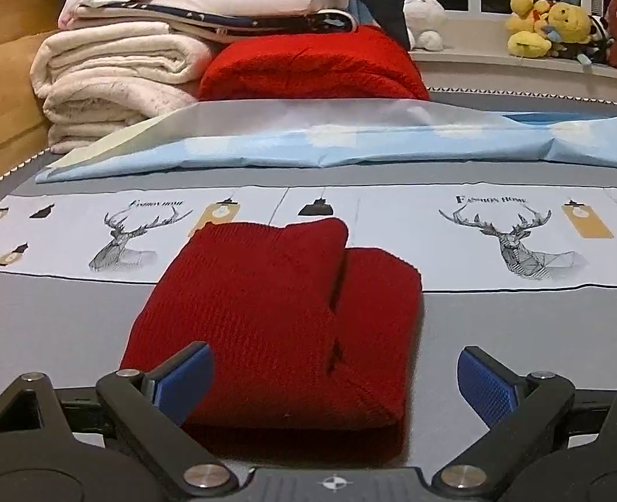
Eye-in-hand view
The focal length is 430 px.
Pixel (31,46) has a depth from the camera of 1140 mm.
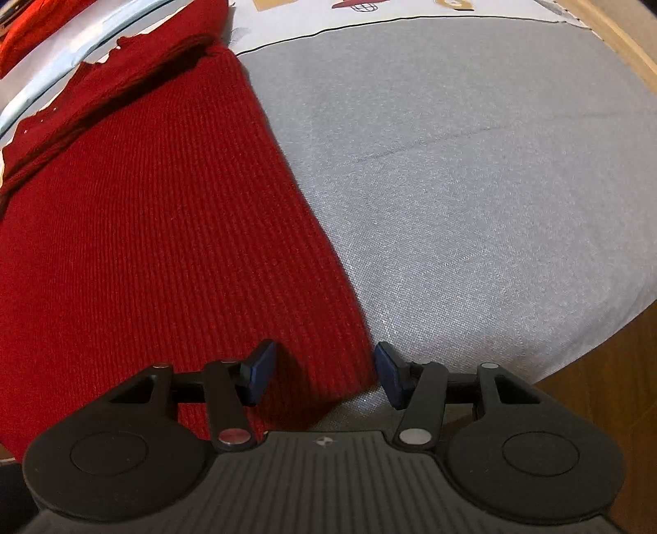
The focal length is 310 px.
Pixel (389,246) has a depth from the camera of 183 mm.
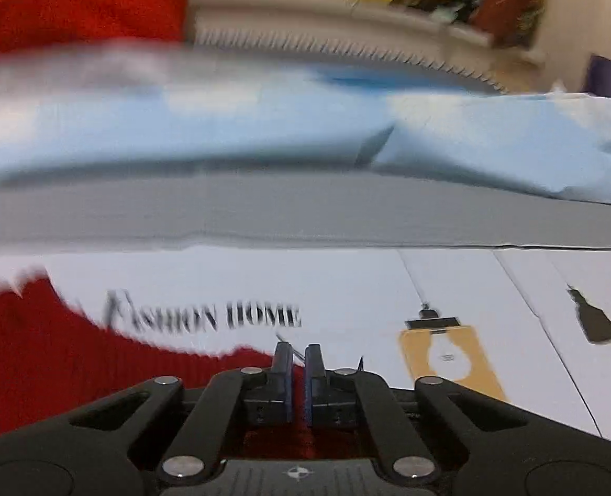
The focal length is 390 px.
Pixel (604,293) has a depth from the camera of 301 mm.
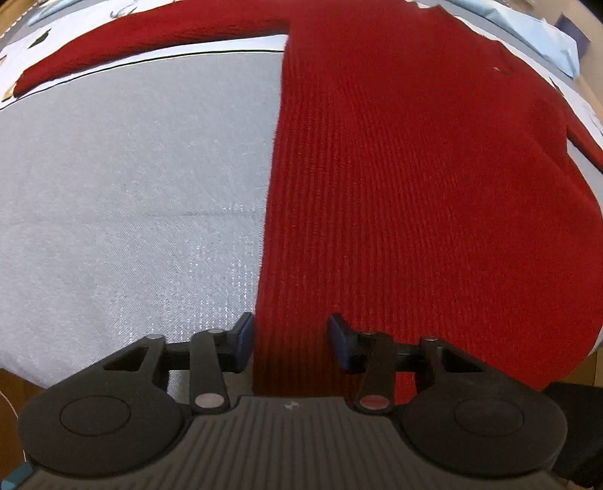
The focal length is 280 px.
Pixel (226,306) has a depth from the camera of 174 mm.
